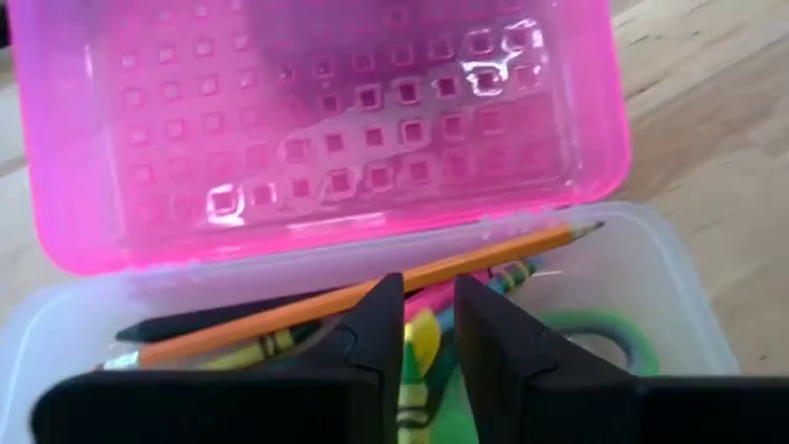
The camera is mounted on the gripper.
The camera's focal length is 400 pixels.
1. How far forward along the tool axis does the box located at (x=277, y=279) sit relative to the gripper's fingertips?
About 3.7 centimeters
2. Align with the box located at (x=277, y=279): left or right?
Left
